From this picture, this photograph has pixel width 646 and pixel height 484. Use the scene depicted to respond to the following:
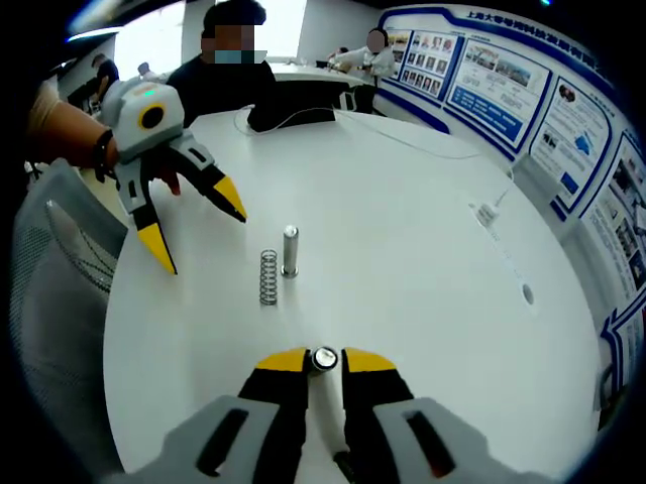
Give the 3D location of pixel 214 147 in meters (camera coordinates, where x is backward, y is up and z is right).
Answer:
(-0.340, 0.198, -0.219)

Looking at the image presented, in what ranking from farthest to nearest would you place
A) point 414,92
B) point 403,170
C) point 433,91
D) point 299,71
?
point 414,92, point 433,91, point 299,71, point 403,170

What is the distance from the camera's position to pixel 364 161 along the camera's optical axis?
0.373 metres

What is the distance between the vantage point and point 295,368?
0.258 ft

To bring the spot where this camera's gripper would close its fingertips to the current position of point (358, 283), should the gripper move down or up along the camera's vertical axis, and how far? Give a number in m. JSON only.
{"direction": "up", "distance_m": 0.027}

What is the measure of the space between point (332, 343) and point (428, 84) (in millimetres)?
3332

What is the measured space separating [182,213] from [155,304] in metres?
0.126

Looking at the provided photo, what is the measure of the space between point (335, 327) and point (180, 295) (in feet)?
0.494

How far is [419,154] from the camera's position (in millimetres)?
462

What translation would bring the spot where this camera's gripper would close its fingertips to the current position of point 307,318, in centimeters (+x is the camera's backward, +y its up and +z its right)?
(-5.4, 0.1, -2.1)

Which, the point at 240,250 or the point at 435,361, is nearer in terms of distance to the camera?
the point at 435,361

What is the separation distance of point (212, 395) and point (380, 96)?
4.428m

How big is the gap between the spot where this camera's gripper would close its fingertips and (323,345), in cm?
4.6

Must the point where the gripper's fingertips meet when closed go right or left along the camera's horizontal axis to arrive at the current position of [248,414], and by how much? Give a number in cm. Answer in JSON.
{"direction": "left", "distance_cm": 2.7}

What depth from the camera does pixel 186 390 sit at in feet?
0.381

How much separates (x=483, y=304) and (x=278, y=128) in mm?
515

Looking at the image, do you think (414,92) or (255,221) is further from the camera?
(414,92)

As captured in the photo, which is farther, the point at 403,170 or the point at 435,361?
the point at 403,170

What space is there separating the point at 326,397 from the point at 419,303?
13.4 cm

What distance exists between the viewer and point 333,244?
23.5 centimetres

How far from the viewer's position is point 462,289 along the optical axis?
0.742 feet

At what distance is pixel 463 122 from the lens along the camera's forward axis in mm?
1757

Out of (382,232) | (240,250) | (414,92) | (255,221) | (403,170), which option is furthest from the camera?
(414,92)

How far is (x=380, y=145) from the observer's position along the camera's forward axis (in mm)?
442

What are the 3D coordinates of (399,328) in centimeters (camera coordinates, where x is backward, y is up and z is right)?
(-18.5, -7.6, 6.9)

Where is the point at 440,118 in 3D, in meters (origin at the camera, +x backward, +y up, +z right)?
(-2.082, 1.689, 1.471)

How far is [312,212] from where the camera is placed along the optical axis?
0.262m
